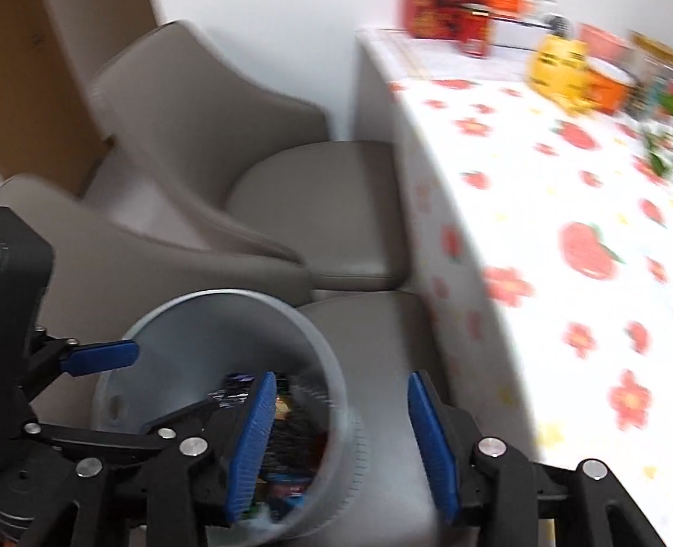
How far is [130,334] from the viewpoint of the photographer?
0.293 meters

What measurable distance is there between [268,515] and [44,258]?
0.462 metres

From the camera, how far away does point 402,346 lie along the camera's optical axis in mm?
567

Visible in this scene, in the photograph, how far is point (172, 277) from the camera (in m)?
0.460

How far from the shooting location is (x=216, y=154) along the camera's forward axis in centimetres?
76.2

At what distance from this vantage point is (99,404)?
0.838 ft

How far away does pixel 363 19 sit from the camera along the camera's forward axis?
708 mm

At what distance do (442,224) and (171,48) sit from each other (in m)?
0.648

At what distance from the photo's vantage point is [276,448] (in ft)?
1.315

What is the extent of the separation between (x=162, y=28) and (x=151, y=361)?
0.695 metres

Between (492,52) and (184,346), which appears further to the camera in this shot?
(492,52)

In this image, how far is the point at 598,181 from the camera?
1.204 feet

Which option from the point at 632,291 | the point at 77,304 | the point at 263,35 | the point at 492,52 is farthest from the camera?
the point at 263,35

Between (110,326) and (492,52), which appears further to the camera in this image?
(492,52)

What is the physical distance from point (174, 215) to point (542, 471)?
5.536 ft

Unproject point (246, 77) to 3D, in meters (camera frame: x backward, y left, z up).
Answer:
(-0.797, 0.228, 0.498)

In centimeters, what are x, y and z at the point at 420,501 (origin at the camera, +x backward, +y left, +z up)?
(-42.7, -11.9, -32.2)

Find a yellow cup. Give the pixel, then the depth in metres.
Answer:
[558, 65], 0.437 metres
